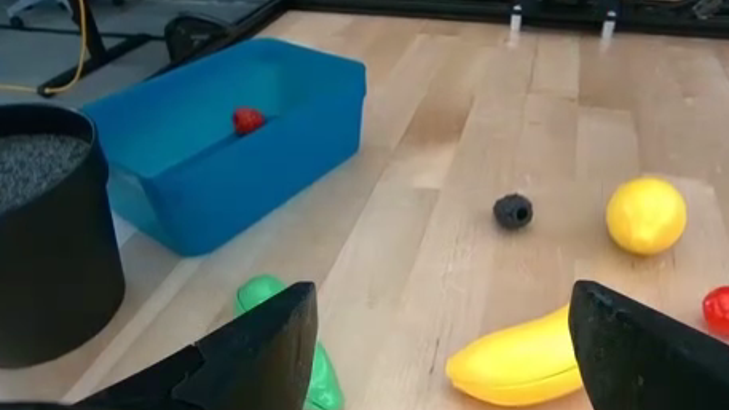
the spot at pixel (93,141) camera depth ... 25.5 cm
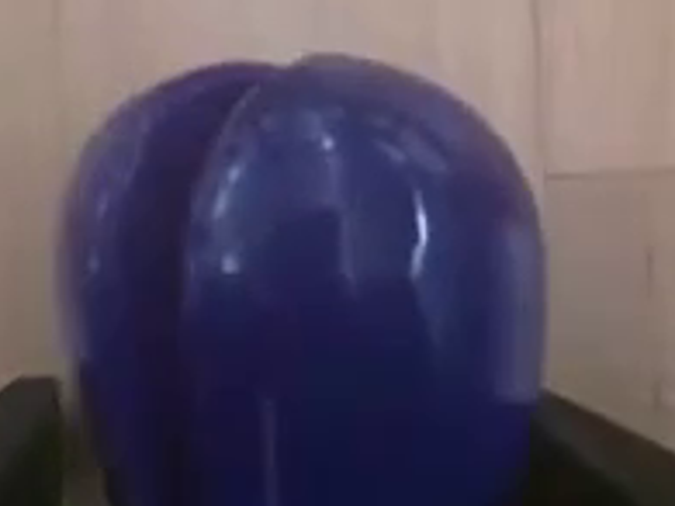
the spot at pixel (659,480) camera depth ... 8.7 cm
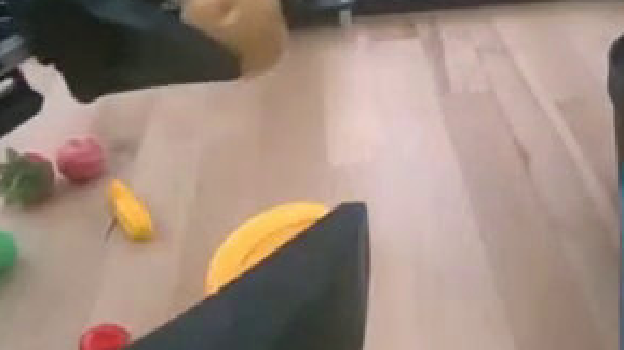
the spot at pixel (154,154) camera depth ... 56.4 cm
